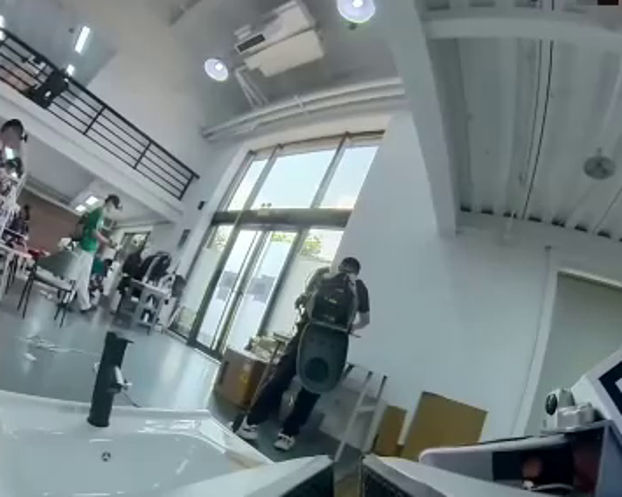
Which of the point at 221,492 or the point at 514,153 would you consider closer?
the point at 221,492

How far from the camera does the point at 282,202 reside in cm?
460.9

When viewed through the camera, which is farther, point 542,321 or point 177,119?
point 177,119

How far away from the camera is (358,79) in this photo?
4.225 metres

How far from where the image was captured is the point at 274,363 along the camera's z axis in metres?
2.471

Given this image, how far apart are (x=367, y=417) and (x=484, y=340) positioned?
1294 millimetres

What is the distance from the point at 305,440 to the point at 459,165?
2.684m

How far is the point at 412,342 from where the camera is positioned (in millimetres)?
2237

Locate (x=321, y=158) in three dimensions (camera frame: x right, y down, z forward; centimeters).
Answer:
(16.3, -156.8, 471.7)

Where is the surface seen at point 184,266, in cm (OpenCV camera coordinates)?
(-239.3, 26.7, 494.6)

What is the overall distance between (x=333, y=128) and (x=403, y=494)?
5136 millimetres

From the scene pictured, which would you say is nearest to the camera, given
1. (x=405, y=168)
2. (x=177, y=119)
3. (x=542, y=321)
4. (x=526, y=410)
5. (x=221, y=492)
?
(x=221, y=492)

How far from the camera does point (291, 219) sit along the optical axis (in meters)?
4.226

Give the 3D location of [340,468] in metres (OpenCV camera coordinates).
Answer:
(0.178, 1.535, 1.443)

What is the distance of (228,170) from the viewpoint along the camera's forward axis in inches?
220.79

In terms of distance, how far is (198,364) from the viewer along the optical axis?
3.060 m

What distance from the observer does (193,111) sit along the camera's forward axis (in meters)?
5.723

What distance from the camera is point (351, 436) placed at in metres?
1.948

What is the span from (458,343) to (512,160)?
1.646 metres

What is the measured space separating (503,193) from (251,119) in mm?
4810

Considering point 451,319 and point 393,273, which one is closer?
point 451,319

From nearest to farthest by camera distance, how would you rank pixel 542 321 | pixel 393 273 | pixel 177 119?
1. pixel 542 321
2. pixel 393 273
3. pixel 177 119

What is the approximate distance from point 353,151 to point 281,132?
63.39 inches
